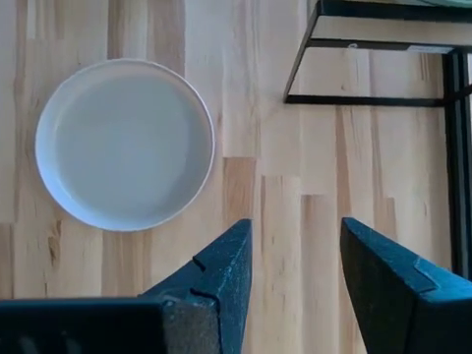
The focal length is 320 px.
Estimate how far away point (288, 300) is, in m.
0.366
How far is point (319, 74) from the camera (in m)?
0.386
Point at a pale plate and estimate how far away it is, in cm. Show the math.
Position in the image: (126, 133)
Opposite edges: (35, 145), (213, 145)
Apparent size = 213 - 35 = 178 px
Real size: about 18.6 cm
Depth = focal length * real size / apparent size = 320 * 18.6 / 178 = 33.4 cm
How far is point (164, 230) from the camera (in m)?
0.358
